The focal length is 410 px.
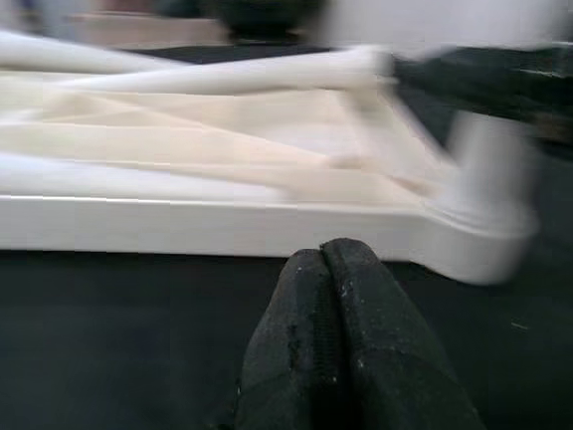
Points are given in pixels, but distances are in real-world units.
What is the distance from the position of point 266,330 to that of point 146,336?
0.14 metres

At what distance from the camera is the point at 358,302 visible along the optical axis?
6.9 cm

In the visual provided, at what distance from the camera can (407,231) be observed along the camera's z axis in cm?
22.2

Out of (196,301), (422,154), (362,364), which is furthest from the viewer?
(422,154)

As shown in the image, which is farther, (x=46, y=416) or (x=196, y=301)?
(x=196, y=301)

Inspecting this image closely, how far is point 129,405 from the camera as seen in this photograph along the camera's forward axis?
158 mm

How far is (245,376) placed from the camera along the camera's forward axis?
0.205ft

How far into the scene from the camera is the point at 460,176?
211 millimetres

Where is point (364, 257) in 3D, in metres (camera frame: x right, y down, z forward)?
(0.016, 0.009, 0.082)

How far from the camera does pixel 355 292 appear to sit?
0.07 metres

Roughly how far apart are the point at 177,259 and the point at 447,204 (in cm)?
15.3

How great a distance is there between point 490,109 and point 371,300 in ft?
0.46

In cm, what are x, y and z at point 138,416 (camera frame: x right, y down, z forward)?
(-5.6, 7.7, 15.4)

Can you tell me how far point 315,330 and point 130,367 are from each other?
0.14 metres

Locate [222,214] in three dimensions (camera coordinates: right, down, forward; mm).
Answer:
(-33, 0, 213)

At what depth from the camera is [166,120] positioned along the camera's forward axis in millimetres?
341

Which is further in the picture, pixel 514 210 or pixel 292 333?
pixel 514 210

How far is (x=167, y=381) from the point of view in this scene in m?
0.17

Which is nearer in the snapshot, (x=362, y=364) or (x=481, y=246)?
(x=362, y=364)

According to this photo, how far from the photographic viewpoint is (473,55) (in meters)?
0.16

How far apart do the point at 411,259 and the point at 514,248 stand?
0.184 ft

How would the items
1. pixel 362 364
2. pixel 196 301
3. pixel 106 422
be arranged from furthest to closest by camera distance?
pixel 196 301, pixel 106 422, pixel 362 364

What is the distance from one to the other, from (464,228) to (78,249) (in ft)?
0.68
